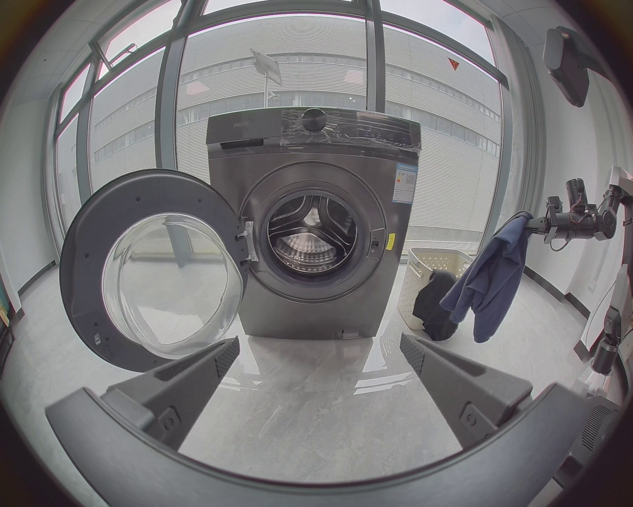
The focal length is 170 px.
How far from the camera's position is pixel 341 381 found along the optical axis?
545 millimetres

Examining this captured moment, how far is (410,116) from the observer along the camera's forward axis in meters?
0.936

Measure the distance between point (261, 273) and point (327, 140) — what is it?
0.444 metres

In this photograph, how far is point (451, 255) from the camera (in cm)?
81.7

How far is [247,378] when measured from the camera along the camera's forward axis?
53.3 cm

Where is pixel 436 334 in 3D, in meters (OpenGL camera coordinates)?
(0.580, -0.394, -0.671)

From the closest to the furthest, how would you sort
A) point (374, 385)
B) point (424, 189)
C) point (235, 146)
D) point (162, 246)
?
point (162, 246) < point (235, 146) < point (374, 385) < point (424, 189)

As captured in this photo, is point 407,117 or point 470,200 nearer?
point 407,117

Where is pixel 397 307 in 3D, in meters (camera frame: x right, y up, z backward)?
(0.462, -0.305, -0.889)

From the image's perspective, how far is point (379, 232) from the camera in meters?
0.497

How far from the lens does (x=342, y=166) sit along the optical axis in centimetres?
41.1

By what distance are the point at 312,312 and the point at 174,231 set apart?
0.512 m

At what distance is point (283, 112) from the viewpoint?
1.138 feet

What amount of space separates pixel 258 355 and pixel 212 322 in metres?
0.358

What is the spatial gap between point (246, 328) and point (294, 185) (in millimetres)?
612

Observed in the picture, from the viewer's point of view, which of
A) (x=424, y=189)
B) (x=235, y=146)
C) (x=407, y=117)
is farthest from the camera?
(x=424, y=189)

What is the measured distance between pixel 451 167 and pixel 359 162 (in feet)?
4.330

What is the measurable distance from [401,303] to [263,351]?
730 mm

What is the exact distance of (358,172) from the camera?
1.368ft

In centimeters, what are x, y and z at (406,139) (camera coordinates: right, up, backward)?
(23.7, 30.0, -36.9)

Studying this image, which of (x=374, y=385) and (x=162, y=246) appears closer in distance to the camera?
(x=162, y=246)

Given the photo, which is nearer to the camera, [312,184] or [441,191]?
[312,184]

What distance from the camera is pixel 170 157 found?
0.914 metres
